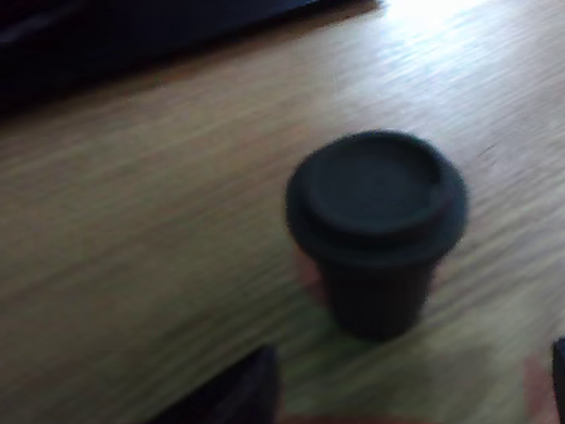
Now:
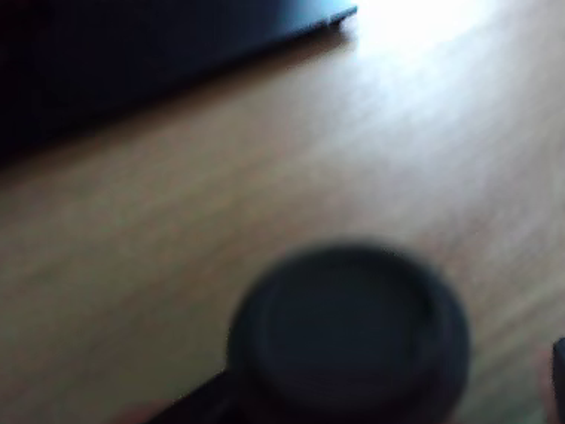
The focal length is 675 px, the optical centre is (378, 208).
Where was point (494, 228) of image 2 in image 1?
[496, 158]
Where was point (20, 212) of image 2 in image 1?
[104, 124]
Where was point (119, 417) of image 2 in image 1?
[187, 276]
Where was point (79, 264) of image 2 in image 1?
[153, 166]
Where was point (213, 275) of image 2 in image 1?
[262, 180]
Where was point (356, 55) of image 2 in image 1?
[386, 19]
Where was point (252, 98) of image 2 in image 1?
[295, 48]
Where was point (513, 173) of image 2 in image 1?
[515, 117]
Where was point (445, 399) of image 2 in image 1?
[447, 238]
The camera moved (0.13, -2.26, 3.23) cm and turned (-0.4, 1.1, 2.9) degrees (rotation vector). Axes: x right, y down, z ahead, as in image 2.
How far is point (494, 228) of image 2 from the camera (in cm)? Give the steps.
In image 1: (496, 158)
Lens distortion: small
With the camera's turn undone = (496, 158) rotated by (0.4, -1.1, -2.9) degrees = (480, 148)
Disparity in y = 148 - 228 = -80 px
Pixels from centre = 148 - 208 = -60 px
Depth = (focal length * move down - pixels from centre * move ahead) / disparity = (675 * (-2.26) - (-60) * 3.23) / (-80) = (-1525.5 - (-193.8)) / (-80) = -1331.7 / (-80) = 16.6 cm
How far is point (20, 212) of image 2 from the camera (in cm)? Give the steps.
In image 1: (104, 124)
Lens distortion: small
With the camera's turn undone = (104, 124) rotated by (0.4, -1.1, -2.9) degrees = (84, 133)
Disparity in y = 133 - 212 = -79 px
Pixels from centre = 133 - 208 = -75 px
Depth = (focal length * move down - pixels from centre * move ahead) / disparity = (675 * (-2.26) - (-75) * 3.23) / (-79) = (-1525.5 - (-242.25)) / (-79) = -1283.25 / (-79) = 16.2 cm
